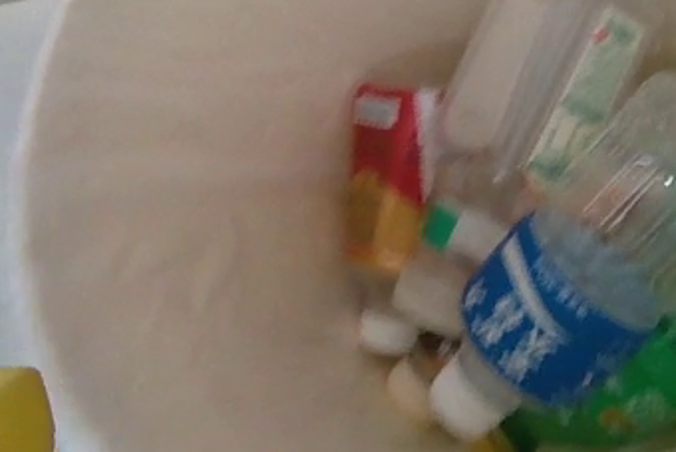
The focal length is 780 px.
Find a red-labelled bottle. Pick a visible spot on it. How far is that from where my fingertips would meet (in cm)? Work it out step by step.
Where the fingertips would meet: pixel (385, 409), depth ≈ 9.4 cm
Red-labelled bottle: pixel (390, 168), depth ≈ 36.6 cm
Ahead = object depth - fingertip depth = 36.6 - 9.4 = 27.2 cm
Right of the fingertips ≈ 0.6 cm
Down from the fingertips ≈ -1.6 cm
Distance = √(ahead² + right² + down²) = √(27.2² + 0.6² + (-1.6)²) = 27.3 cm
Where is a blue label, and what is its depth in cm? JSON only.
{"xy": [541, 321], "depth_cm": 28.0}
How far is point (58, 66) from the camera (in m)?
0.256
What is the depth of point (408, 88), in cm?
40.0
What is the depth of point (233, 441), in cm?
24.6
